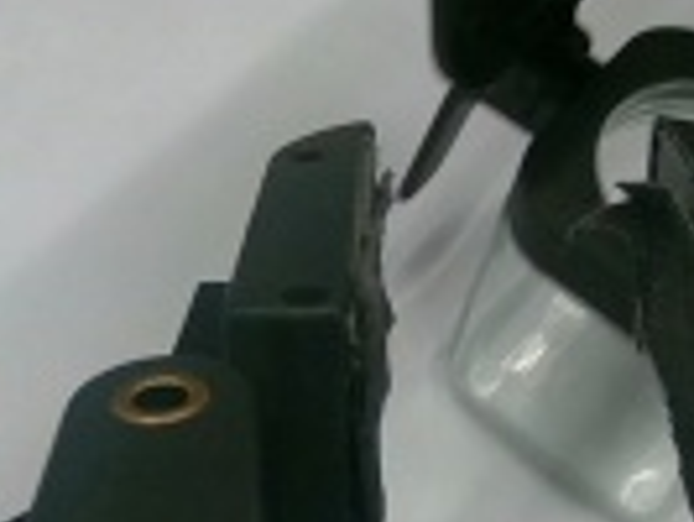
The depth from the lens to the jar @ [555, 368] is 11.5in.
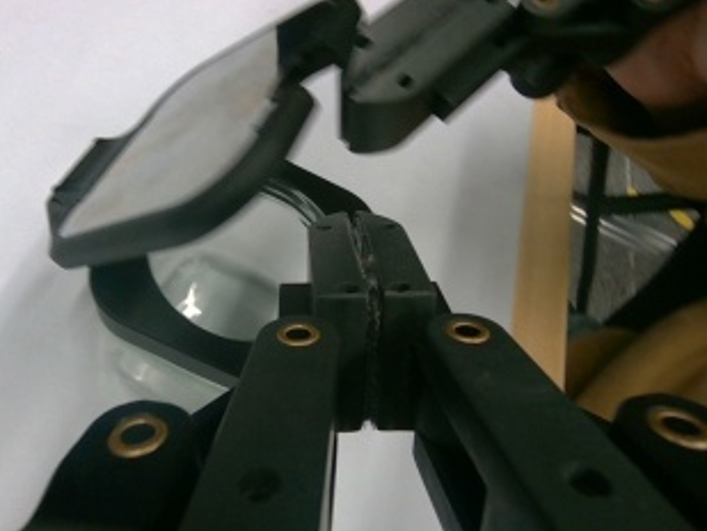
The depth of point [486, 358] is 2.9in.
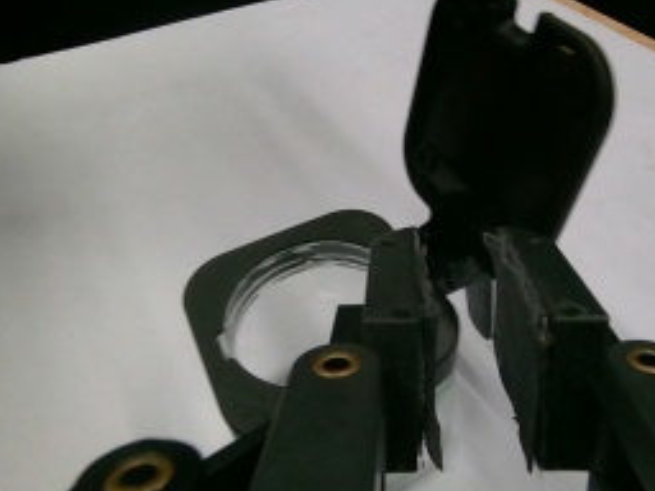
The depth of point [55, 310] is 11.7in.
